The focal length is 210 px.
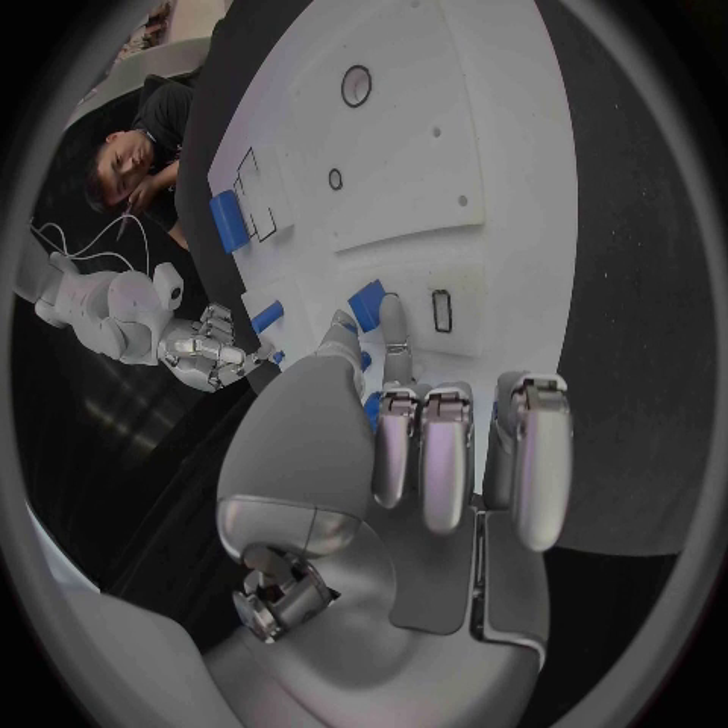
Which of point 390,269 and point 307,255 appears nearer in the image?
point 390,269

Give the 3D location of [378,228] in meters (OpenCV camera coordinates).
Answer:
(0.007, -0.068, 0.117)

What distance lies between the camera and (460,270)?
0.335 feet

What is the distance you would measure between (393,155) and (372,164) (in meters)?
0.014

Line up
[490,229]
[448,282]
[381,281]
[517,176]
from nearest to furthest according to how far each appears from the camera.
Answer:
[517,176] → [490,229] → [448,282] → [381,281]

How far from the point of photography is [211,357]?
0.685 feet

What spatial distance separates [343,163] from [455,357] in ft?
0.427

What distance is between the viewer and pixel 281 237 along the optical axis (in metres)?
0.182

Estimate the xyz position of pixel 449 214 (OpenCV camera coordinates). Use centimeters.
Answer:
(4.3, -6.2, 9.0)

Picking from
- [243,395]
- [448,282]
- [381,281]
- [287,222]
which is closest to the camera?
[448,282]

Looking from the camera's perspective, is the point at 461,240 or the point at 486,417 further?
the point at 486,417

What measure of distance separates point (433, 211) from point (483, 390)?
106 mm

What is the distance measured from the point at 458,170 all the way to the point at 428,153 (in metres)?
0.017

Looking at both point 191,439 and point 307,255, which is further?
point 191,439

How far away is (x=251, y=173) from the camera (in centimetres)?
13.7

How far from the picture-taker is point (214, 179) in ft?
0.663

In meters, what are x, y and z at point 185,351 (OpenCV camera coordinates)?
(-0.232, -0.013, 0.202)

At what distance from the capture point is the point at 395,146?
86mm

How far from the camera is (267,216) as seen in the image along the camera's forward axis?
150mm

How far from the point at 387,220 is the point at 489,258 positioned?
2.41 inches

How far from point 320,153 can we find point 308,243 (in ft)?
0.217

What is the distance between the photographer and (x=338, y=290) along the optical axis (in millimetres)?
165

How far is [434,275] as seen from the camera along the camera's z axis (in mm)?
112
